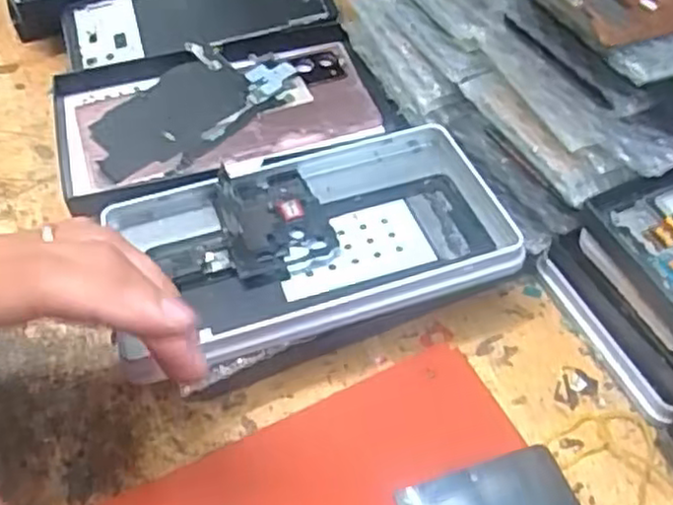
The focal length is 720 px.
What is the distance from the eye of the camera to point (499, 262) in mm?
316

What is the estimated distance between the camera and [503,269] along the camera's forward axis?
12.51 inches

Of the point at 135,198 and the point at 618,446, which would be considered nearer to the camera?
the point at 618,446

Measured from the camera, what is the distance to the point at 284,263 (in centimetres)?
33.1

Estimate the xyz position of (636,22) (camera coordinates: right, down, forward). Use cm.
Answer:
(11.3, -8.7, 27.0)

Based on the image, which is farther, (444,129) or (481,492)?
(444,129)

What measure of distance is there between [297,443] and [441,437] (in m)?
0.062

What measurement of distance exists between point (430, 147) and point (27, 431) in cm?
23.8

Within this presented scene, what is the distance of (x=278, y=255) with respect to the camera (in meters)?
0.332

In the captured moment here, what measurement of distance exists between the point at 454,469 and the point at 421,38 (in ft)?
0.695

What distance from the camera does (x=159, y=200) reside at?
36.1cm

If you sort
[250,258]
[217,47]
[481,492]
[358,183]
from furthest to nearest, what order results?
[217,47] > [358,183] > [250,258] > [481,492]

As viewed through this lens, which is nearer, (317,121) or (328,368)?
(328,368)

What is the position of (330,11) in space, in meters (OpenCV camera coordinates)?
(-0.004, -0.147, 0.441)

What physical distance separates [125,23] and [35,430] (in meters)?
0.257

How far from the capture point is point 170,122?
402 mm

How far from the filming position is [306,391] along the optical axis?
0.327 metres

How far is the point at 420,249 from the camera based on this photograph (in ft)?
1.101

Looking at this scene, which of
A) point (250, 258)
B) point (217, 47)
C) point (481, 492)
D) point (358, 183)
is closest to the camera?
point (481, 492)

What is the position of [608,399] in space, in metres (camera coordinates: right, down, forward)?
(0.121, 0.066, 0.319)

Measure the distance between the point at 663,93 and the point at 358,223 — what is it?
0.144 metres

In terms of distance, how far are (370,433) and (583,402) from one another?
97 mm

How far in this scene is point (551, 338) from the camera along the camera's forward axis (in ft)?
1.110
